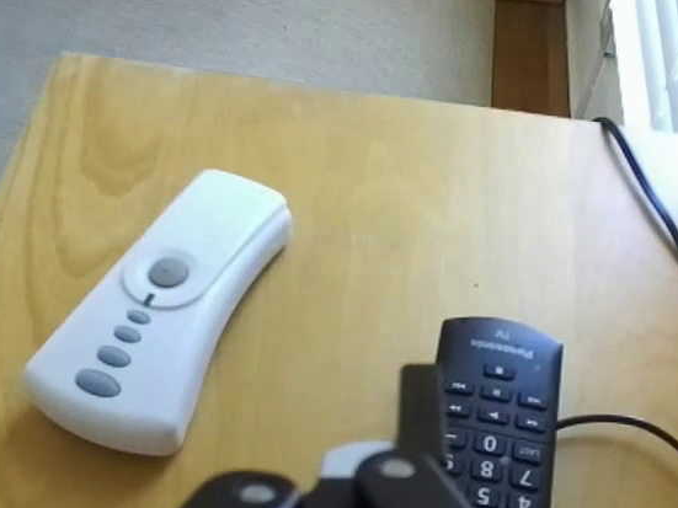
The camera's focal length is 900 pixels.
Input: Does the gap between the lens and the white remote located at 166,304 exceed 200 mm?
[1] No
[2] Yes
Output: [2]
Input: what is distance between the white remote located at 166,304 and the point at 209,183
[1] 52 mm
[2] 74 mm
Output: [2]
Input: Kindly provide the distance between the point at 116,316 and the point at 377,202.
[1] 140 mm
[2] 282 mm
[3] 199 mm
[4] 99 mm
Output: [1]
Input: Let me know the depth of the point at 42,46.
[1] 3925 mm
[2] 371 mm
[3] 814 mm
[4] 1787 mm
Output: [4]
